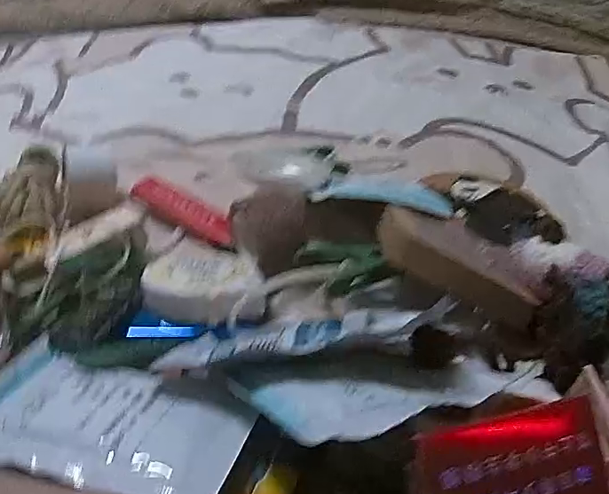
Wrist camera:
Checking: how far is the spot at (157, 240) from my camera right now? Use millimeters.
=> Maybe 294mm.
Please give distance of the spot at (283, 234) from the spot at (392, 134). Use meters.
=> Best guess: 0.204m.
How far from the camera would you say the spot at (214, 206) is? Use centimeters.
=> It's roughly 32.0cm from the lens.
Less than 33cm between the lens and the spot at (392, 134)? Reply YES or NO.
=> NO
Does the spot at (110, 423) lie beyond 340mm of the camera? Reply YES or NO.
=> NO
